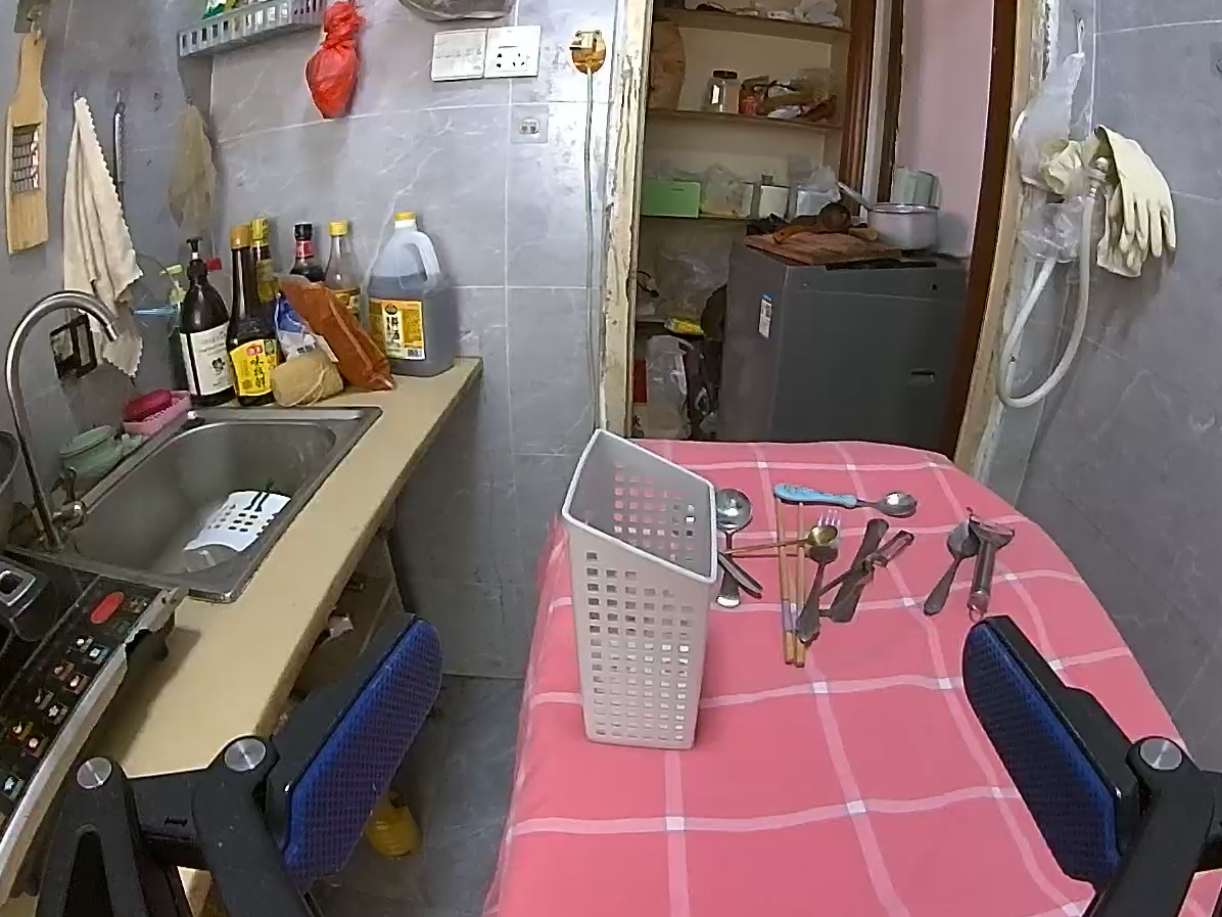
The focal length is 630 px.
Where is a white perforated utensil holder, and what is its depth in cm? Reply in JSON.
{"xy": [642, 608], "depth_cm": 31.2}
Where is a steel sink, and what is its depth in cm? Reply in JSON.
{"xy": [202, 483], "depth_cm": 69.9}
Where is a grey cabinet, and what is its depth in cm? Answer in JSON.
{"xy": [835, 342], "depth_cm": 143.1}
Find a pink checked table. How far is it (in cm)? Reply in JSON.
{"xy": [793, 854], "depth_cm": 27.9}
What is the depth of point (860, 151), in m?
2.00
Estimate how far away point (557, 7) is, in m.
0.77
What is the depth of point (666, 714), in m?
0.35
